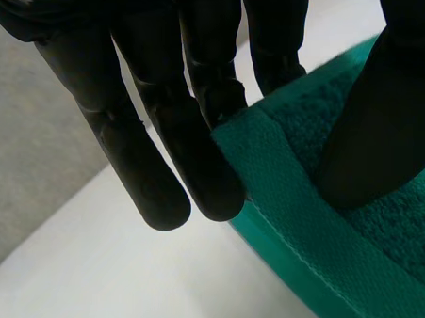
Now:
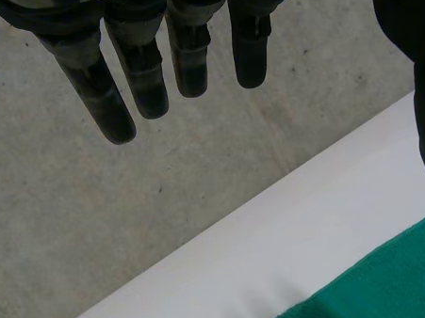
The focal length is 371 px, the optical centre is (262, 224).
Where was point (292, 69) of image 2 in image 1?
out of view
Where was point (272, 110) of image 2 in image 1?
out of view
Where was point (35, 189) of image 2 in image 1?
out of view
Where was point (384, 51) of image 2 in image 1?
out of view
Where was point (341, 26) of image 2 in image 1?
out of view
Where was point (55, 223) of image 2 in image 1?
out of view
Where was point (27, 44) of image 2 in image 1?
out of view
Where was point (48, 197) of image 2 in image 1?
out of view
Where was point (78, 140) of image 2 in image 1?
out of view
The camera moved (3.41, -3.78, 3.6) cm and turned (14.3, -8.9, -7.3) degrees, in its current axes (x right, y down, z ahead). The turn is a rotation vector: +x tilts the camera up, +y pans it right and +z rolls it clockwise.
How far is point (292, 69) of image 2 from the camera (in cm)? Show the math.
Same point in image 1: out of view, so can't triangulate
Depth ≈ 64.7 cm
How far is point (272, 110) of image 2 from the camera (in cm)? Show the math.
Same point in image 1: out of view, so can't triangulate
Depth ≈ 65.1 cm
